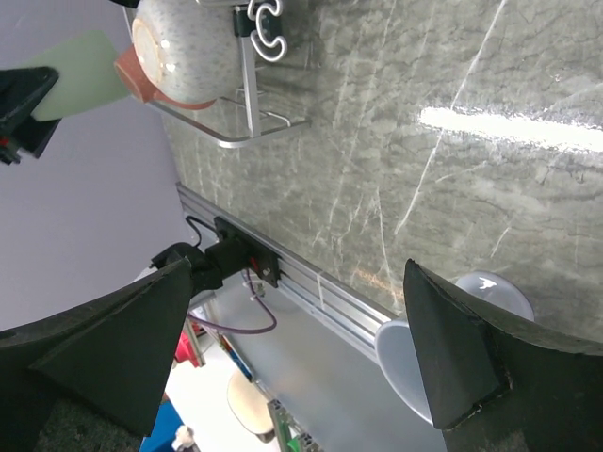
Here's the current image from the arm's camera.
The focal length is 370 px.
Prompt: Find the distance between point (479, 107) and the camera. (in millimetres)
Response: Approximately 244 mm.

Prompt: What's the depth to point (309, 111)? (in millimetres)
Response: Approximately 383 mm.

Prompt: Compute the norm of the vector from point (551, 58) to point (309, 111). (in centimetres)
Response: Approximately 22.6 cm.

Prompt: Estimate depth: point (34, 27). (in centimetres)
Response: Approximately 60.3 cm.

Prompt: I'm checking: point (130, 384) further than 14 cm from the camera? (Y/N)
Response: N.

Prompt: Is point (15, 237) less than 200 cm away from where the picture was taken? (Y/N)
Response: Y.

